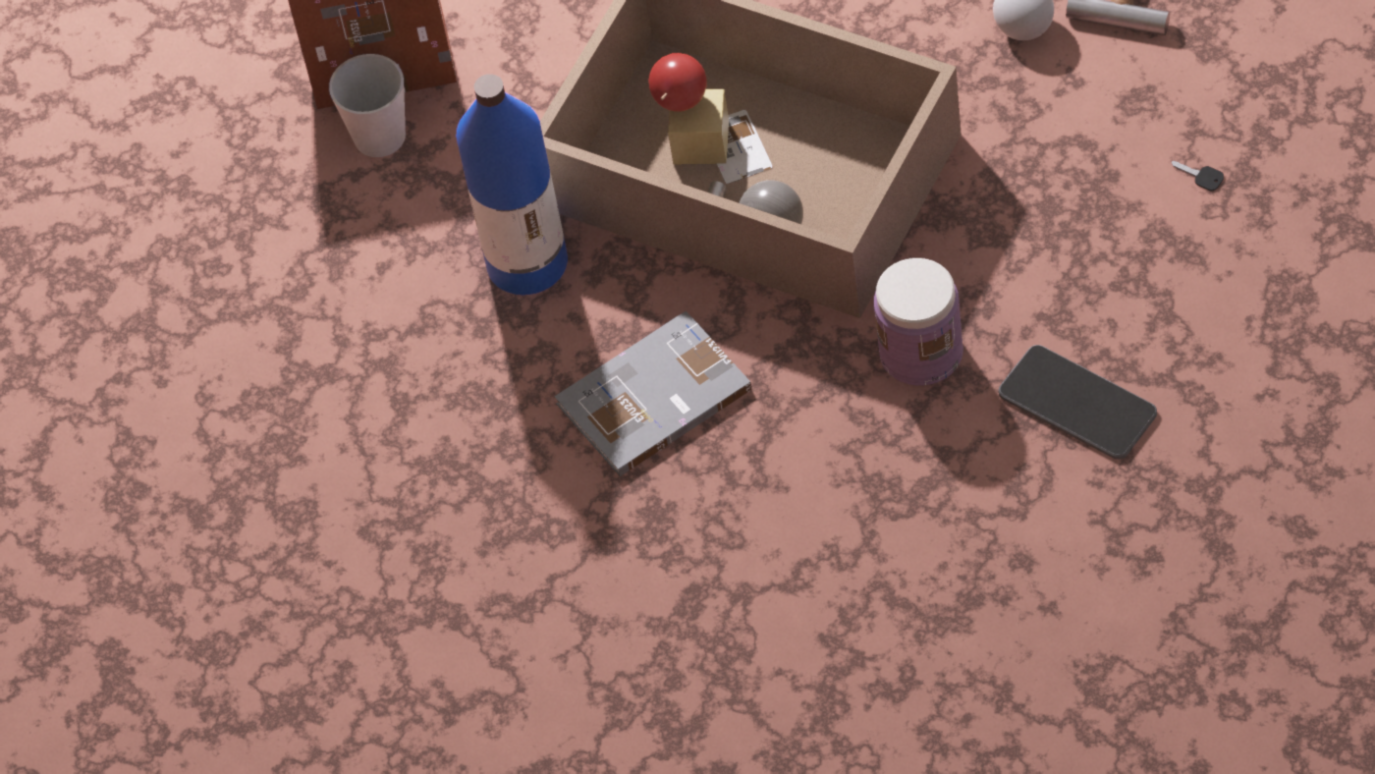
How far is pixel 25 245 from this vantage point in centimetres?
498.8

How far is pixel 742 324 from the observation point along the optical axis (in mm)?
4839

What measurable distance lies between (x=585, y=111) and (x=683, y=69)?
12.8 centimetres

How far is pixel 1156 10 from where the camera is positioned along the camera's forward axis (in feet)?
16.354

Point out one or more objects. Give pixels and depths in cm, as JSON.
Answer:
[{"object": "key", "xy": [1203, 176], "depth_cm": 488.3}, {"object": "phone", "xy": [1077, 402], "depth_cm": 473.4}]

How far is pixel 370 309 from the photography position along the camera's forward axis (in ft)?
16.061

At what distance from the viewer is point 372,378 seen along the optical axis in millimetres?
4846

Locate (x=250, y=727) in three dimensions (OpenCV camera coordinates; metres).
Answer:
(-0.441, 0.344, 4.625)

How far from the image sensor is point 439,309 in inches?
192.39

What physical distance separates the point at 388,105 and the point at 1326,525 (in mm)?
1103

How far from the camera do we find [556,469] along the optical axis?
4.761 m

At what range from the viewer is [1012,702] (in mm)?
4556

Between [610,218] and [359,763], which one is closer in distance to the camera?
[359,763]

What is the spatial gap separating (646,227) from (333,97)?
14.62 inches

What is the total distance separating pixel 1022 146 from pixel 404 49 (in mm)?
681

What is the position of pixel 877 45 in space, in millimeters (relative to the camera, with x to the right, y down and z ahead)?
(202, -363, 4874)
